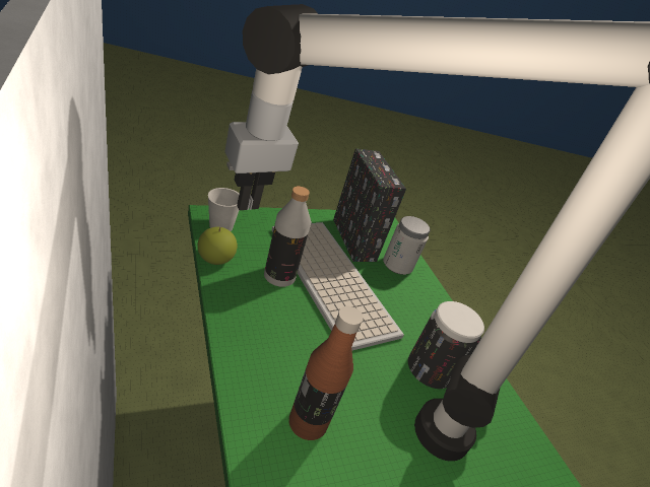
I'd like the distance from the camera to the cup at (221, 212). 945 millimeters.
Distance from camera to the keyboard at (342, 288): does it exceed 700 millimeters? Yes.
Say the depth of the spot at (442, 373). 762 millimeters.
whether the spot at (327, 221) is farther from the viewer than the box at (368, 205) Yes.
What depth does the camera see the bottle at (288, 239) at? 833 millimeters.
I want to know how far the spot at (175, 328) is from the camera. 1652 millimeters.
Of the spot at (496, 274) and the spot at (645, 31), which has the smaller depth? The spot at (645, 31).
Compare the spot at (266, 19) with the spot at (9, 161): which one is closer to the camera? The spot at (9, 161).
